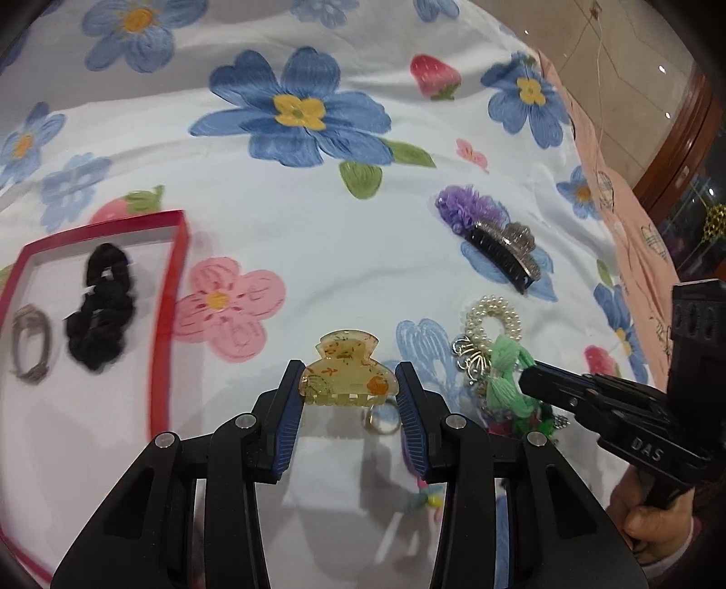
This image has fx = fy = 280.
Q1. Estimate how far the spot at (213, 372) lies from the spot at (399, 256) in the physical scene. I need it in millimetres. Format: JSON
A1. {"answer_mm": 170}

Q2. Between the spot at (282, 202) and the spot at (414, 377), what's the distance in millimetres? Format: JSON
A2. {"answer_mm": 190}

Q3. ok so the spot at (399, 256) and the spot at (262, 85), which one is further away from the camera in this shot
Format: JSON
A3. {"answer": "spot at (262, 85)"}

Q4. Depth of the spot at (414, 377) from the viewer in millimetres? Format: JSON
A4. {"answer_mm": 106}

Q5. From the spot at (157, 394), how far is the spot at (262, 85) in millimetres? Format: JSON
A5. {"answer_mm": 399}

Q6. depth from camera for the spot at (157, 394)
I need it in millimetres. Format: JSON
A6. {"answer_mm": 115}

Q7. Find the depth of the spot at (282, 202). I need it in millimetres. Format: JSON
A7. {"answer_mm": 231}

